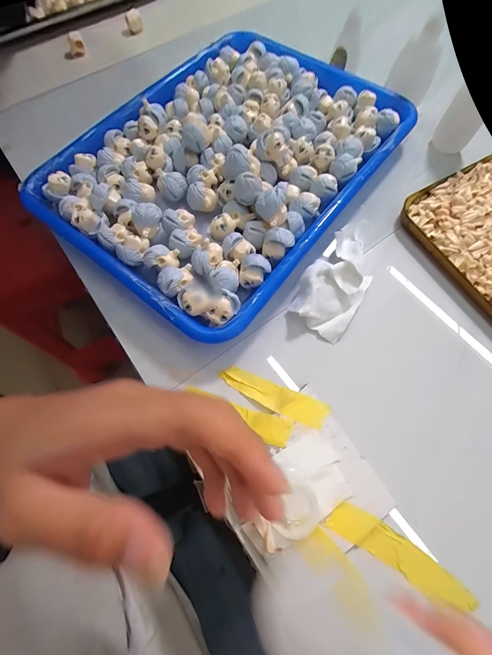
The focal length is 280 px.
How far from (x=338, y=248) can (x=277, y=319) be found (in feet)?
0.260

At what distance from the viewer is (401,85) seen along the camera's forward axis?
0.292m

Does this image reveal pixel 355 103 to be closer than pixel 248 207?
No

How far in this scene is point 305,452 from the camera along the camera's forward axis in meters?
0.196

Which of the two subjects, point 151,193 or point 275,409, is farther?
point 151,193

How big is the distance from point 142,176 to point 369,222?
22.0cm

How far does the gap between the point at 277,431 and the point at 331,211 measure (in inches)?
7.29

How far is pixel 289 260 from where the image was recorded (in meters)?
0.221

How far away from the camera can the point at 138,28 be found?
1.284 feet

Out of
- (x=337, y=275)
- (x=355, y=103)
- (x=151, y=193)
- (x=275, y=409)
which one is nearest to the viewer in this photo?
(x=275, y=409)

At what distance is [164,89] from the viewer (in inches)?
11.80

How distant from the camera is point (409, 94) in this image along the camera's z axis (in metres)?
0.296

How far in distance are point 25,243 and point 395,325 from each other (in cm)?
98.0

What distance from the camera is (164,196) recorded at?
0.262 m

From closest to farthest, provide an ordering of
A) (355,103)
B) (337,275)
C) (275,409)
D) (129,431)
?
(129,431), (275,409), (337,275), (355,103)

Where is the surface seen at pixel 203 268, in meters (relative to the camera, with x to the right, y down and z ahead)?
(-0.034, -0.047, 0.223)

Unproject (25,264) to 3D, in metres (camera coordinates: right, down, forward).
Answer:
(-0.680, -0.195, 0.866)

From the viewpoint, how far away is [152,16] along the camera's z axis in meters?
0.410

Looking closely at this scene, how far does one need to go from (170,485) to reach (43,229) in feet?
2.579

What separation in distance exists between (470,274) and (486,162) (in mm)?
135

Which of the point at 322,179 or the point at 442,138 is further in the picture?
the point at 442,138

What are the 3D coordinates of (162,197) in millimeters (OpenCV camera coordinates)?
(-78, -123, 265)

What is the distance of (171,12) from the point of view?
1.443 feet
